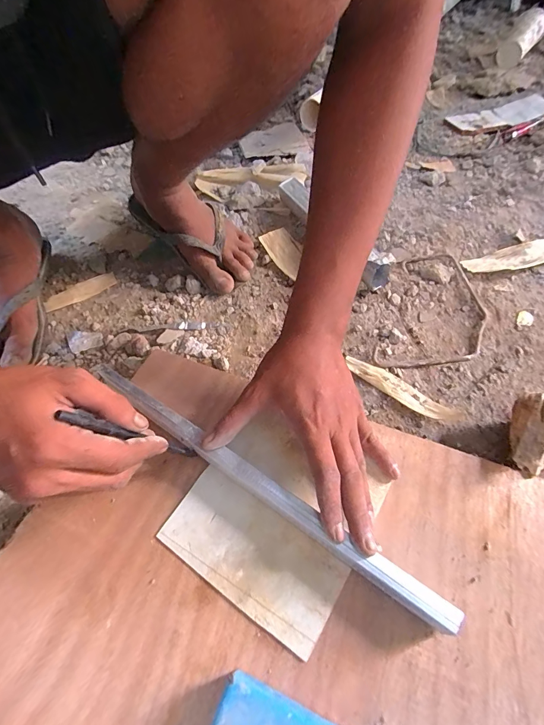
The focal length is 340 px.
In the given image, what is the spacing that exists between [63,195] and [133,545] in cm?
62.8

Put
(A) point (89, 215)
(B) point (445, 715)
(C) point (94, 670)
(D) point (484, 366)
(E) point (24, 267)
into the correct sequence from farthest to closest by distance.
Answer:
(A) point (89, 215) > (E) point (24, 267) > (D) point (484, 366) > (C) point (94, 670) > (B) point (445, 715)

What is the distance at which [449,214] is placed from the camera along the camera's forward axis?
1.705 ft

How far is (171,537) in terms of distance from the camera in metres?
0.291

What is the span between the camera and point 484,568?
0.870 ft

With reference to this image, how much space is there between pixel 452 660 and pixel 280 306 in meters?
0.375

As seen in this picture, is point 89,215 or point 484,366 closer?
point 484,366

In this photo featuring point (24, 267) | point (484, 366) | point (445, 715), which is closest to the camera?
point (445, 715)

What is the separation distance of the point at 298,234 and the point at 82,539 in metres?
0.483

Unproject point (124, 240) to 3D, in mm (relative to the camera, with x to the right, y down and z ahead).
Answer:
(-243, -201, 568)

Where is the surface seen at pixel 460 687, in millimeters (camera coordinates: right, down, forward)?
(126, 217, 230)

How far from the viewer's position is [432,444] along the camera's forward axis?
0.324 m

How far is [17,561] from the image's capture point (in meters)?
0.291

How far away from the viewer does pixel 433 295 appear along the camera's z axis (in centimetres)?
44.5

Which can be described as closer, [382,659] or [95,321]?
[382,659]

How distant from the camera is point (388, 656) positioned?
24.1 cm

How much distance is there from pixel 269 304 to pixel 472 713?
41.3 centimetres

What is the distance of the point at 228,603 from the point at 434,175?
65.6 centimetres

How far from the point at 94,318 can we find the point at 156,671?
1.322ft

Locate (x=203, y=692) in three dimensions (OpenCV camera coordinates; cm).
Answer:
(-4.7, 22.7, 23.7)

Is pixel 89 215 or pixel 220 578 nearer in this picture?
pixel 220 578

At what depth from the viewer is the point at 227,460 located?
293 millimetres

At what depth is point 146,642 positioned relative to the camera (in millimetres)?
254
